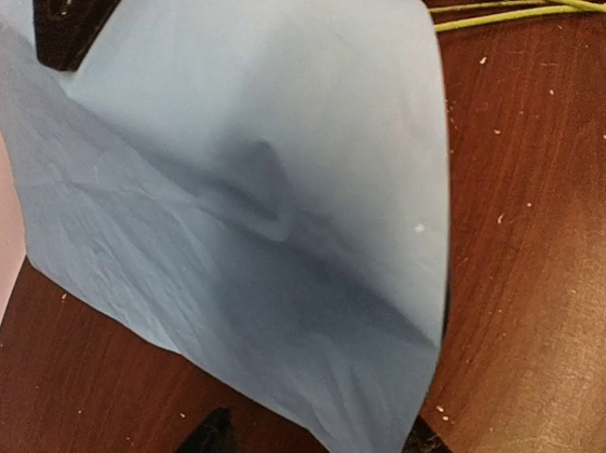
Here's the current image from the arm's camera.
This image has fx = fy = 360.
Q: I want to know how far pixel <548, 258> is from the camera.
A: 0.192m
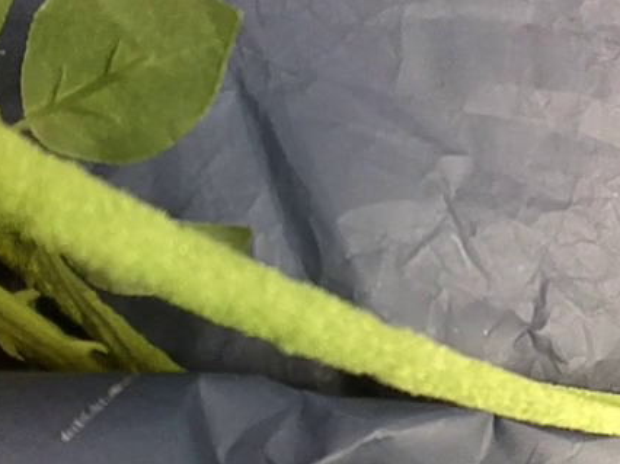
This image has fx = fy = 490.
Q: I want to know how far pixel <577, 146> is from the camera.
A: 0.141m
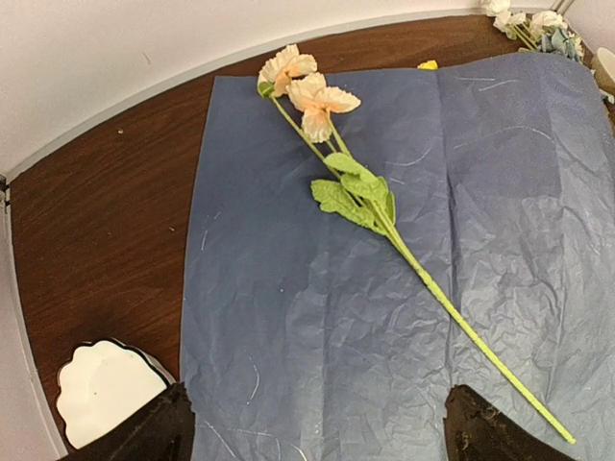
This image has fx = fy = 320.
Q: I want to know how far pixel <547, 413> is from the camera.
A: 0.269m
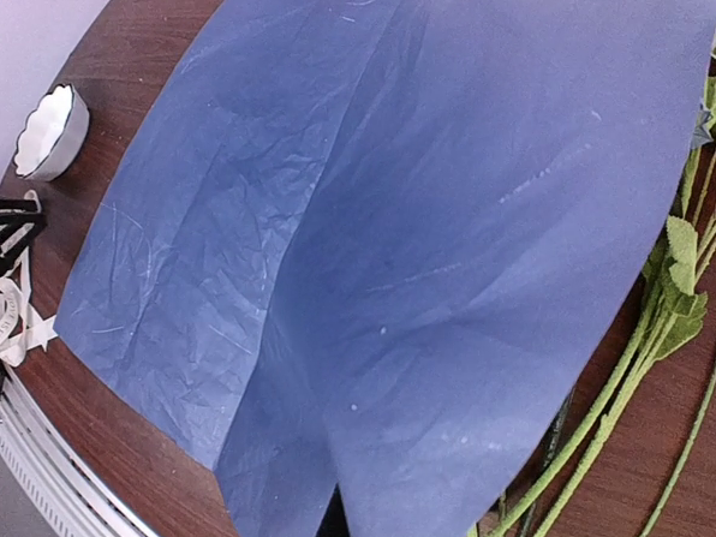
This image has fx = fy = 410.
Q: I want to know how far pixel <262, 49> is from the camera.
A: 0.332m
